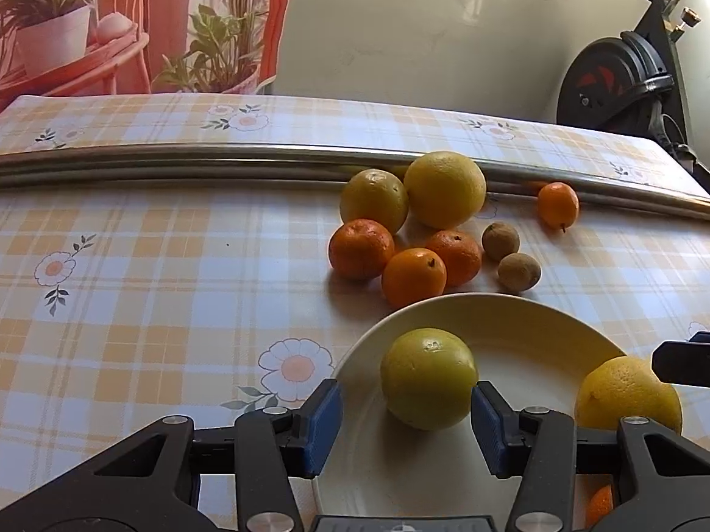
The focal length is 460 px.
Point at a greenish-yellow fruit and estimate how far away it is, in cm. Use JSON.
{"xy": [427, 377], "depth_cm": 17.6}
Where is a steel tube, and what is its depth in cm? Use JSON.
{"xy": [168, 156], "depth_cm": 29.7}
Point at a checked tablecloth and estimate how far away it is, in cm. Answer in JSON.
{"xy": [107, 310], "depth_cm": 22.3}
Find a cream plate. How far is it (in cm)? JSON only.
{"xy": [541, 321], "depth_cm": 26.0}
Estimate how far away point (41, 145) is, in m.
0.314
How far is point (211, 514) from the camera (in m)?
0.167
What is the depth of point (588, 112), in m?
1.242
